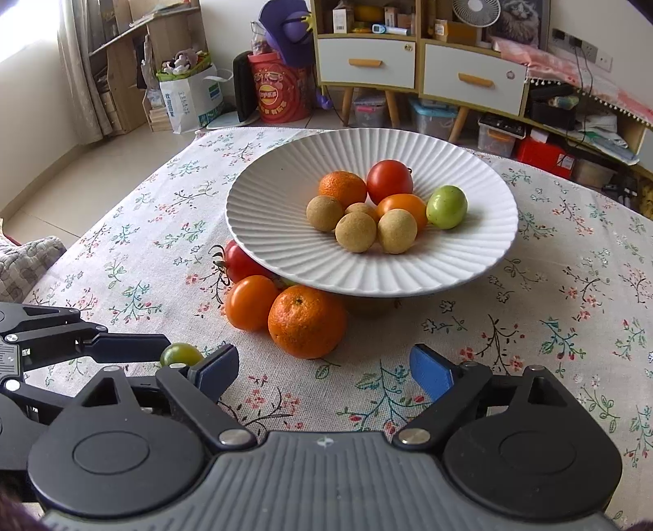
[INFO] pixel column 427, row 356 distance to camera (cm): 11.4
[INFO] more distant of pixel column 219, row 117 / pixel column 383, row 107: pixel column 219, row 117
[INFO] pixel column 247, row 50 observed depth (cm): 119.3
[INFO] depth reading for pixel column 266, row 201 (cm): 22.0
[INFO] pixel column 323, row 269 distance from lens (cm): 16.3
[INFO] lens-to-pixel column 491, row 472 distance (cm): 3.9
